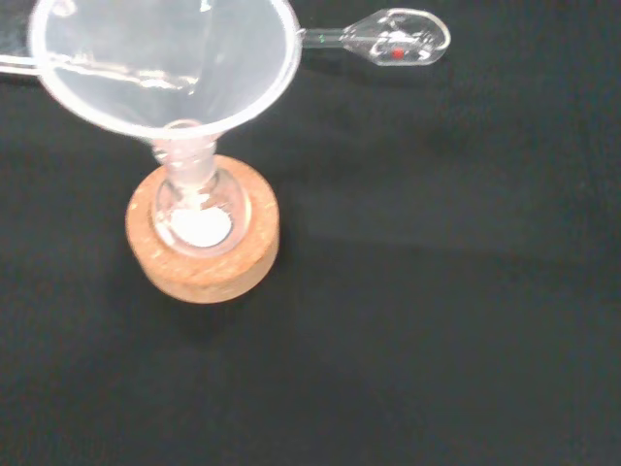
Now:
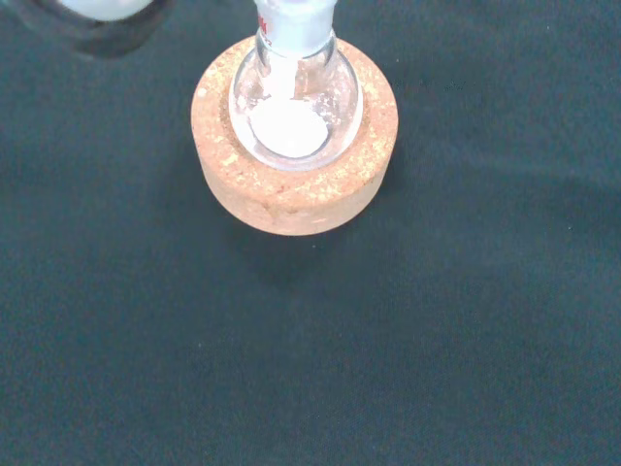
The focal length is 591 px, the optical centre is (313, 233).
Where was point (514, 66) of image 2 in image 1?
[369, 164]
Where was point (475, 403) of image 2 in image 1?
[347, 414]
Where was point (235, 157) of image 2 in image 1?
[160, 252]
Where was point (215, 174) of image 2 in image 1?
[146, 265]
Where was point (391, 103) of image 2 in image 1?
[272, 203]
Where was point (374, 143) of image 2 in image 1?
[260, 233]
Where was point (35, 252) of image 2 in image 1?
[14, 335]
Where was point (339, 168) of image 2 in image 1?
[236, 253]
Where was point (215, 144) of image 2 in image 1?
[145, 243]
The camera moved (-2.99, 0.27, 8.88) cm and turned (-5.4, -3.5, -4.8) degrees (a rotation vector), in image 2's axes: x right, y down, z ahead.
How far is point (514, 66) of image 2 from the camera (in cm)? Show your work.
Same point in image 1: (369, 164)
Lens distortion: small
With the camera's turn undone = (369, 164) rotated by (5.4, 3.5, 4.8) degrees = (415, 113)
Shift in x = 415 - 514 = -99 px
Pixels from centre = 415 - 313 = 102 px
Depth = (focal length × move right - pixels from centre × move ahead) / shift = (591 × (-2.99) - 102 × 8.88) / (-99) = (-1767.09 - 905.76) / (-99) = -2672.85 / (-99) = 27.0 cm
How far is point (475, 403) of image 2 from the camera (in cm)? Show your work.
Same point in image 1: (347, 414)
Lens distortion: small
With the camera's turn undone = (347, 414) rotated by (5.4, 3.5, 4.8) degrees = (369, 359)
Shift in x = 369 - 475 = -106 px
Pixels from centre = 369 - 313 = 56 px
Depth = (focal length × move right - pixels from centre × move ahead) / shift = (591 × (-2.99) - 56 × 8.88) / (-106) = (-1767.09 - 497.28) / (-106) = -2264.37 / (-106) = 21.4 cm
